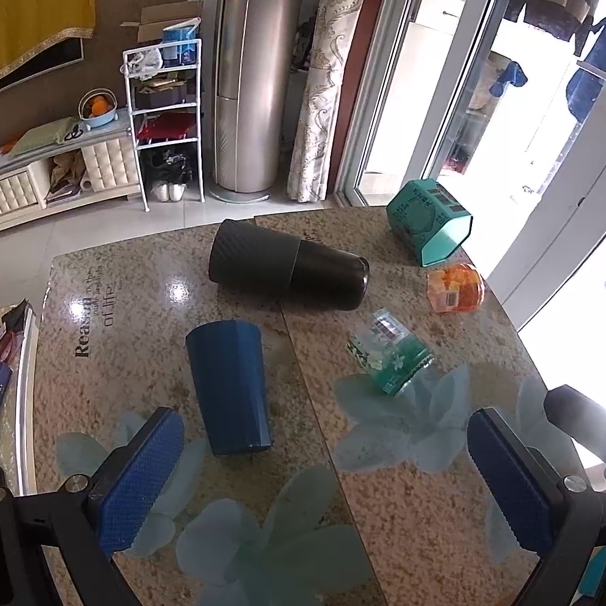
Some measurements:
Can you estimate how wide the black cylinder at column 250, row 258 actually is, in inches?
3.0 inches.
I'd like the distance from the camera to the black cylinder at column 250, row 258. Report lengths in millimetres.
395 millimetres.
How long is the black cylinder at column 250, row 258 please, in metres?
0.198 metres.
